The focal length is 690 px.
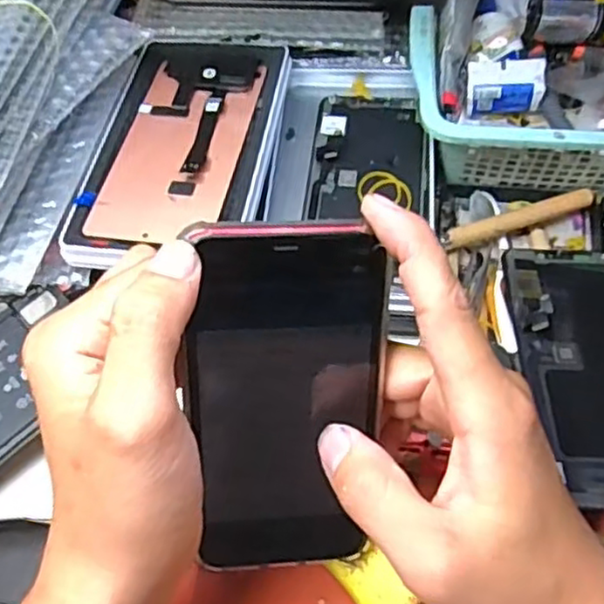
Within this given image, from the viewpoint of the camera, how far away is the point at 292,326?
255 mm

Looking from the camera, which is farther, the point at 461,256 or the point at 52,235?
the point at 461,256

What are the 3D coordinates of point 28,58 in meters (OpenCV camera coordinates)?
(-0.143, -0.127, 0.359)

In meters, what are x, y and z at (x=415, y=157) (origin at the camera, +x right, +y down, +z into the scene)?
(0.071, -0.090, 0.432)

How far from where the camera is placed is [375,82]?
18.39 inches

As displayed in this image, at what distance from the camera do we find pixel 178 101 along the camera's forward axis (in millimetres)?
425

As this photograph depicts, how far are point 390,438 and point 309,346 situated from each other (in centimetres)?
7.2

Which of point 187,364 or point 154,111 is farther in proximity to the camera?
point 154,111

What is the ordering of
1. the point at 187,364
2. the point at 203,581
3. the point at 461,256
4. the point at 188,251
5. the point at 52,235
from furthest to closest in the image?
the point at 461,256 → the point at 52,235 → the point at 203,581 → the point at 187,364 → the point at 188,251

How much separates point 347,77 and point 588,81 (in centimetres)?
16.6

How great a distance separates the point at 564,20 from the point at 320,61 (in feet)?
0.53

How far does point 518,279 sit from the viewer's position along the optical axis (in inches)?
15.42

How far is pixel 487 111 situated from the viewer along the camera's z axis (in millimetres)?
444

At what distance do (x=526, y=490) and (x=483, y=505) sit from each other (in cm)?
1.6

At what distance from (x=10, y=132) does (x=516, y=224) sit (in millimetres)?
288

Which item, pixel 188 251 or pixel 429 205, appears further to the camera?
pixel 429 205

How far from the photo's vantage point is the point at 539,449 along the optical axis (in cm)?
24.2

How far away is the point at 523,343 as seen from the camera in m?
0.37

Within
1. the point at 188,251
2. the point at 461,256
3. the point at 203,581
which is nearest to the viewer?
the point at 188,251

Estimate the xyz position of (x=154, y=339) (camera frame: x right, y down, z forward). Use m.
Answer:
(-0.045, 0.011, 0.208)

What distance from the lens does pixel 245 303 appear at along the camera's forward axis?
0.25 m

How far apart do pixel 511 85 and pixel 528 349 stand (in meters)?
0.17

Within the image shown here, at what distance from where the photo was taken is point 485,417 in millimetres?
234
